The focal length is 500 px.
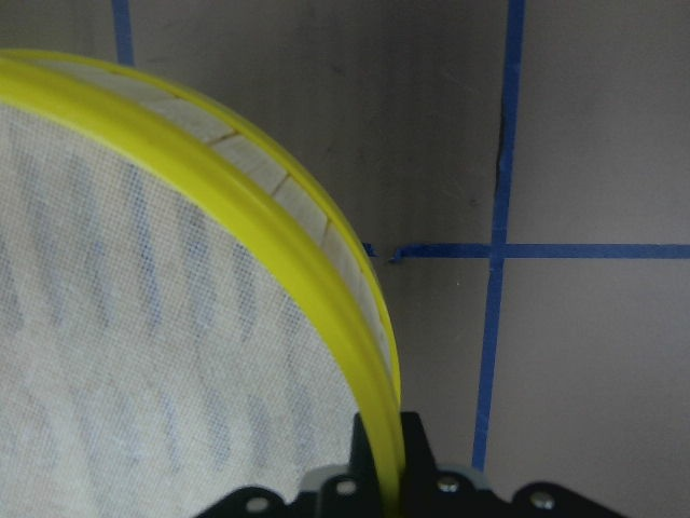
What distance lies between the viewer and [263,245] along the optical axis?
0.314ft

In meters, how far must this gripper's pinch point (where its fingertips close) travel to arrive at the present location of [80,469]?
0.101

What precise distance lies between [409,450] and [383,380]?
0.104 ft

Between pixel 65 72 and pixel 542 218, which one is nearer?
pixel 65 72

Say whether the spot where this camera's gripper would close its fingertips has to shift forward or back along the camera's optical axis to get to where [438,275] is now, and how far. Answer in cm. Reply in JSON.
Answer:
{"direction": "forward", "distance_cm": 17.9}

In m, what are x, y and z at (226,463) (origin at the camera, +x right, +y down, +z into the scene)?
(-0.041, 0.068, 0.163)

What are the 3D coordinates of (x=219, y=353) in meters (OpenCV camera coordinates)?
(-0.039, 0.029, 0.148)

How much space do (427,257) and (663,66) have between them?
0.185 meters

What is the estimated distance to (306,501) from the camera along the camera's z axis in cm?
11.5

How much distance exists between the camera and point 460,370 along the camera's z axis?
14.12 inches

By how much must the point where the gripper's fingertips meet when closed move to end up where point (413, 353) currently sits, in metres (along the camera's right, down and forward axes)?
(0.033, 0.010, 0.195)

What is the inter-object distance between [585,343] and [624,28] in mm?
206

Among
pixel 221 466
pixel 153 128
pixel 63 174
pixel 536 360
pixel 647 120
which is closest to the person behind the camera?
pixel 153 128

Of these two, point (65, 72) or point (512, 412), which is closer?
point (65, 72)

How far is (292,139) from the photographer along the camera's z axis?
31.5cm

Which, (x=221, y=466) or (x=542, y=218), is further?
(x=542, y=218)

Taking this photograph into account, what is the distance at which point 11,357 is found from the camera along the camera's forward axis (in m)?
0.148

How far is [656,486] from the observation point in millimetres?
384

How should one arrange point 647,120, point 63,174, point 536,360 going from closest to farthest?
point 63,174 < point 647,120 < point 536,360

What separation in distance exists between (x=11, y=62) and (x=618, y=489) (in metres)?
0.454

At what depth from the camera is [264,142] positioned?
0.131 m

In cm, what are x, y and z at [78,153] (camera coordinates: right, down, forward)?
(-6.9, -2.6, 12.5)

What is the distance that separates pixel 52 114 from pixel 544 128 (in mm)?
288

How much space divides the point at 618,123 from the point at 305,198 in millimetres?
264

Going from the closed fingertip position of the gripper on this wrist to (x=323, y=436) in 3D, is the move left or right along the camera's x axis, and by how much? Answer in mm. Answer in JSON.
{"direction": "left", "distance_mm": 19}

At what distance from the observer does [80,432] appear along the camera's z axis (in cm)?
15.8

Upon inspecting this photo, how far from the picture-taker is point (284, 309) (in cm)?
14.1
